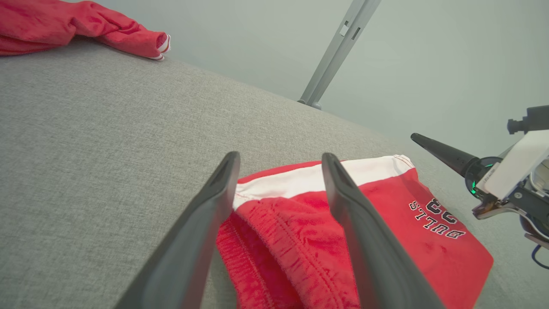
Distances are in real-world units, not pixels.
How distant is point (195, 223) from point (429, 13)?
78.0 centimetres

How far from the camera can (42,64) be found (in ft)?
0.679

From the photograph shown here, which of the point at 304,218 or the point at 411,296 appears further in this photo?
the point at 304,218

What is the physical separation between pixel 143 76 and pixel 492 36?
0.928 meters

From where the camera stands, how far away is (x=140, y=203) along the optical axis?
0.486 ft

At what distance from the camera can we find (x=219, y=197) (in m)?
0.078

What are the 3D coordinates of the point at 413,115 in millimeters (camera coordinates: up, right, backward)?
(119, 527, -784)

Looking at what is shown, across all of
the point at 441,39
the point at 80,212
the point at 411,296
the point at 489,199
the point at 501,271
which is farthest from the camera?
the point at 441,39

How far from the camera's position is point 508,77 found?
685mm

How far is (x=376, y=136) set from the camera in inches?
16.51

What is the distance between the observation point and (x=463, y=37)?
0.602 metres

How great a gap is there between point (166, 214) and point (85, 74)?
0.195 m

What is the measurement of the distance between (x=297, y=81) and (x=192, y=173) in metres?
0.565

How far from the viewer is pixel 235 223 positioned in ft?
0.434

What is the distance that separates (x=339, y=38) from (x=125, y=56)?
1.768 feet

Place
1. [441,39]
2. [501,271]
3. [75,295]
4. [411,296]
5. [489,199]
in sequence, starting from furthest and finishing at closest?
[441,39]
[501,271]
[489,199]
[75,295]
[411,296]

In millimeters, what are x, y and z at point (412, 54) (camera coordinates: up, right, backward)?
(286, 428, -636)

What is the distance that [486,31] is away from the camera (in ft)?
1.935

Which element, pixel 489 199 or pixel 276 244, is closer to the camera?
pixel 276 244

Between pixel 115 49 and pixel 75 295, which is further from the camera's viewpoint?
pixel 115 49

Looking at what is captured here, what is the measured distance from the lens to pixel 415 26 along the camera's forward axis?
58.4cm

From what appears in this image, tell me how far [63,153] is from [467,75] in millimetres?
1001

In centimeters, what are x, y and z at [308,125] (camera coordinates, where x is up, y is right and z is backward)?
(3.4, 5.3, -32.7)
